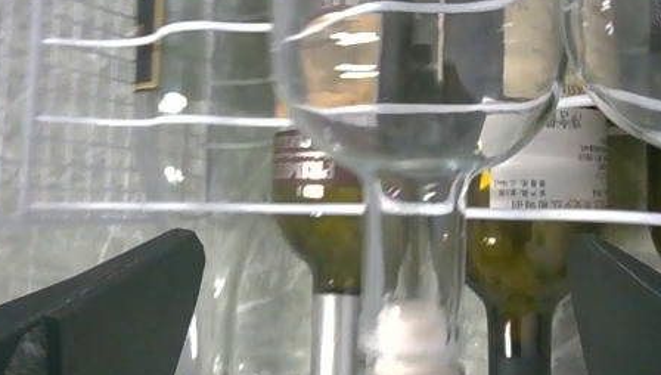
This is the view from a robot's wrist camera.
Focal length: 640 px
The z-distance from the camera to pixel (450,194) is 18.8 cm.
The z-distance from the camera to pixel (0,346) is 8.7 cm.
The z-distance from the camera to pixel (517,316) is 27.3 cm.
The z-distance from the camera to pixel (382,203) is 19.6 cm.
The z-distance from the camera to pixel (195,98) is 34.2 cm.
The z-distance from the camera to pixel (427,74) is 17.0 cm.
